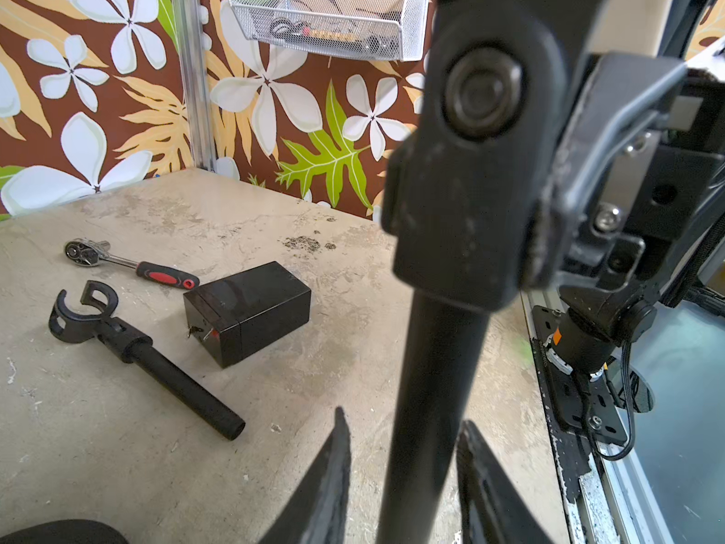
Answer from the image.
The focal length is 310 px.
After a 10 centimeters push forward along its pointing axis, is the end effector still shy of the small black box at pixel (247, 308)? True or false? True.
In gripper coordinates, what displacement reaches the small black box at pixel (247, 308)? Left by 15.5 centimeters, down by 8.2 centimeters and forward by 18.6 centimeters.
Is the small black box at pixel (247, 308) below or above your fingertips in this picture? Above.
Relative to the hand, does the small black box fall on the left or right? Left.
